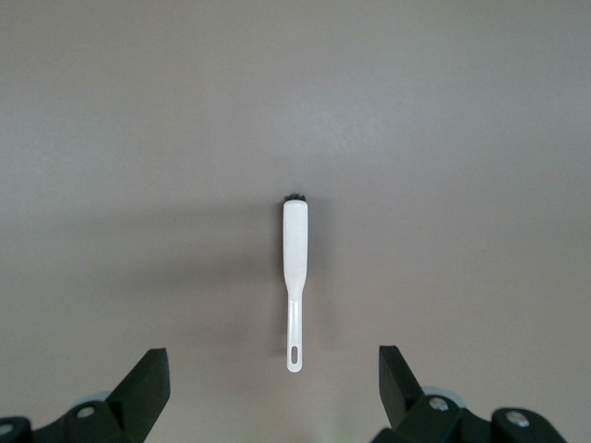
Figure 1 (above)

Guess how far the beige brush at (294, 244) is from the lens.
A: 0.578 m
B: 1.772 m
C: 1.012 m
A
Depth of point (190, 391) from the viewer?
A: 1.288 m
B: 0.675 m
B
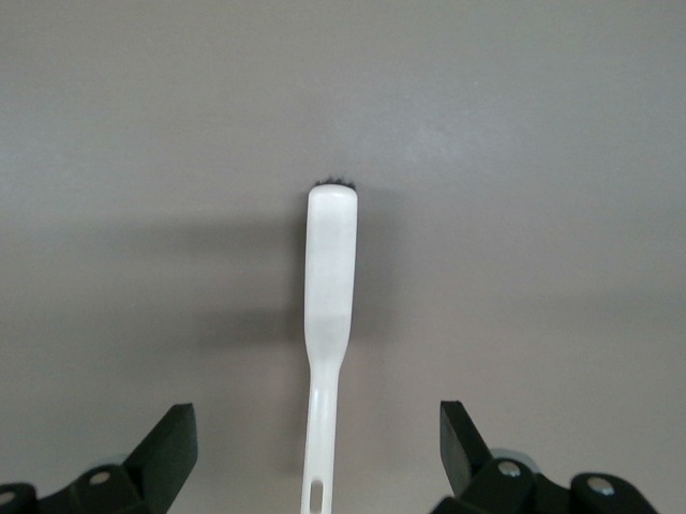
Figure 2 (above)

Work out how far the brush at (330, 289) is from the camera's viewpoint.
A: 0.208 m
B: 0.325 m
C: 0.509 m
B
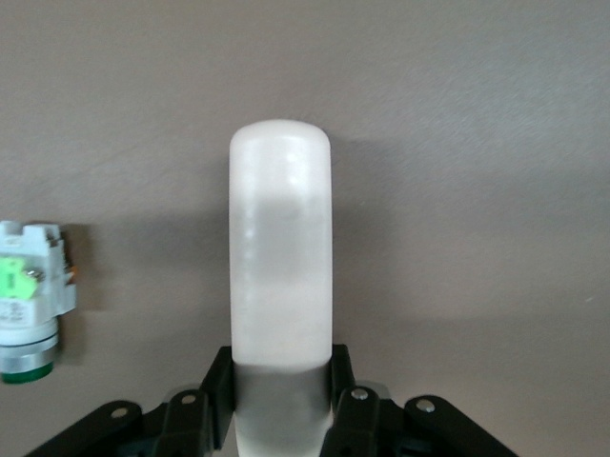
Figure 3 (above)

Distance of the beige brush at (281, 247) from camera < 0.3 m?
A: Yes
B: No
A
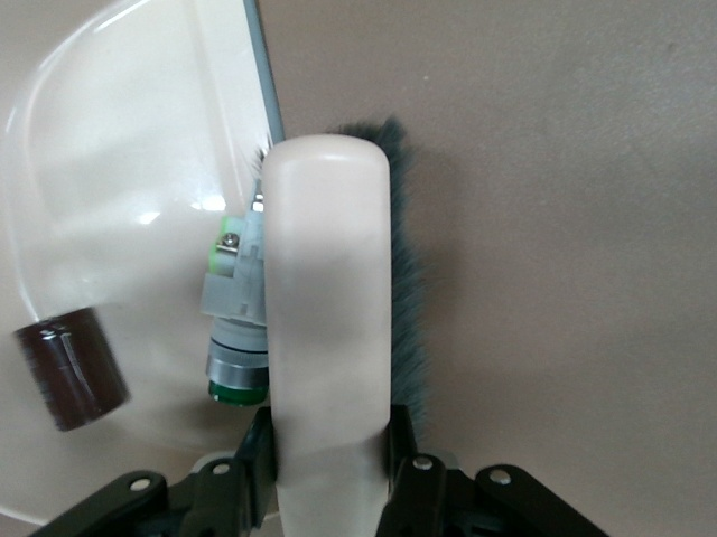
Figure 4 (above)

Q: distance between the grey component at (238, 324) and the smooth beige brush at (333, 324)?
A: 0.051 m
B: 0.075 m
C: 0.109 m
A
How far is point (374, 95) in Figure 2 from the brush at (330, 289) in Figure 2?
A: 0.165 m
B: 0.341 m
A
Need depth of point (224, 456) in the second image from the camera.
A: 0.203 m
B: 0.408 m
B
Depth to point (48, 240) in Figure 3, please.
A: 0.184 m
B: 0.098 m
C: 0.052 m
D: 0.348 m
A
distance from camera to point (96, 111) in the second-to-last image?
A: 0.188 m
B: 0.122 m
A
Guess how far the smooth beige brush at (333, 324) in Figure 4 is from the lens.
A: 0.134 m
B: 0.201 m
A
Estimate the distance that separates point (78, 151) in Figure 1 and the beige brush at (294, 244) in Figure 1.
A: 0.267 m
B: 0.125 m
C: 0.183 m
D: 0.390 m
D
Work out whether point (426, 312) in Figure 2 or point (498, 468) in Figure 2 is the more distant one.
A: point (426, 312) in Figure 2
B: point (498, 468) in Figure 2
A
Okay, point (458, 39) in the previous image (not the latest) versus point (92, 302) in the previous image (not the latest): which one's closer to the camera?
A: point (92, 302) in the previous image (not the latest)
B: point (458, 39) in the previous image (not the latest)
B
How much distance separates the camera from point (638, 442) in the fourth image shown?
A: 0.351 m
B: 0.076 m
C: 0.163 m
C
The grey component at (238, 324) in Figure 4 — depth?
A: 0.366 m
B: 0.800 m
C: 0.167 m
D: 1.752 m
C
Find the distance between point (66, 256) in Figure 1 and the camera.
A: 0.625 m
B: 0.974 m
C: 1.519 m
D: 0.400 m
A
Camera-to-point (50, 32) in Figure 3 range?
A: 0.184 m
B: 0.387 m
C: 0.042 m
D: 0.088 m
A
